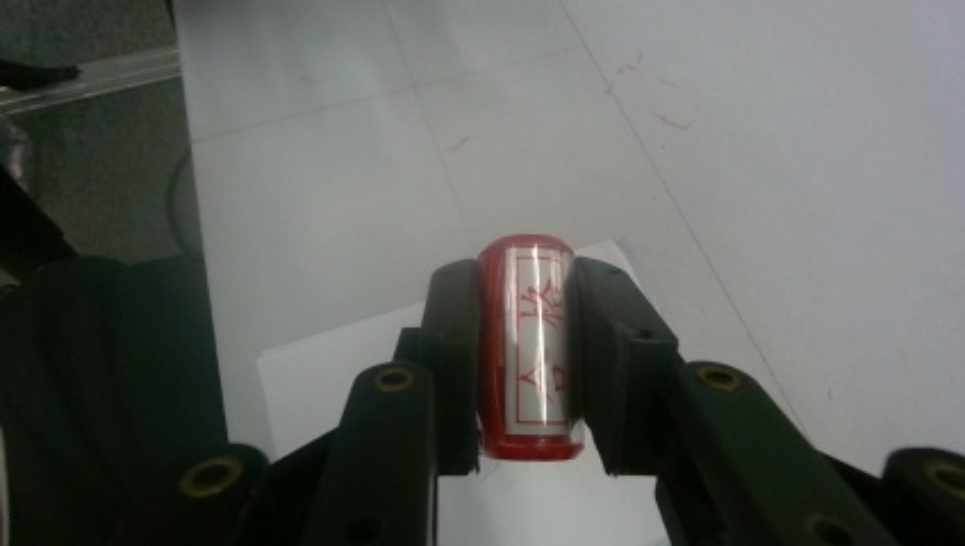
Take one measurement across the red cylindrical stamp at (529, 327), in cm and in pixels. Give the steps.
Real size ≈ 4.3 cm
Edges: (528, 235), (531, 458)
Size in the image = √((531 − 528)² + (458 − 235)²) = 223 px
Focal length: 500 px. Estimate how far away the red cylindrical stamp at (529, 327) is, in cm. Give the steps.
Distance = focal length × real size ÷ size in the image = 500 × 4.3 ÷ 223 = 9.6 cm
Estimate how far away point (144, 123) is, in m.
1.047
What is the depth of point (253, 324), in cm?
19.1
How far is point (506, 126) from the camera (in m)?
0.232
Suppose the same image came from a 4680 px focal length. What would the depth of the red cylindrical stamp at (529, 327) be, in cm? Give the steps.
Distance = focal length × real size ÷ size in the image = 4680 × 4.3 ÷ 223 = 90.2 cm
